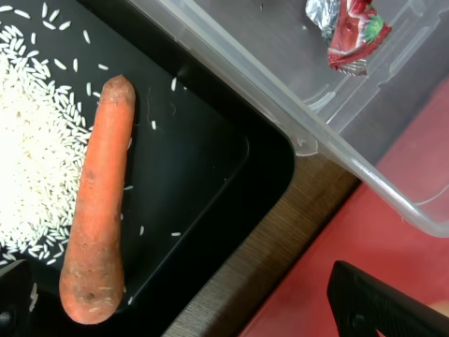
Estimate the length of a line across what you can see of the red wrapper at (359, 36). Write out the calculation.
Actual size: about 2.3 cm
Endpoints: (334, 31), (381, 41)
Apparent size = sqrt((381 - 334)^2 + (41 - 31)^2) = 48 px
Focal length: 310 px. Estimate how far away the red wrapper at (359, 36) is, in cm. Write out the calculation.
Distance = focal length * actual size / apparent size = 310 * 2.3 / 48 = 14.9 cm
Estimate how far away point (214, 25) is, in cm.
7.3
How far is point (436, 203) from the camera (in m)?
0.117
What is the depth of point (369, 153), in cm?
21.0
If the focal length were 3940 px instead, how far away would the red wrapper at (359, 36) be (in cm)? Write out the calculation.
Distance = focal length * actual size / apparent size = 3940 * 2.3 / 48 = 188.8 cm
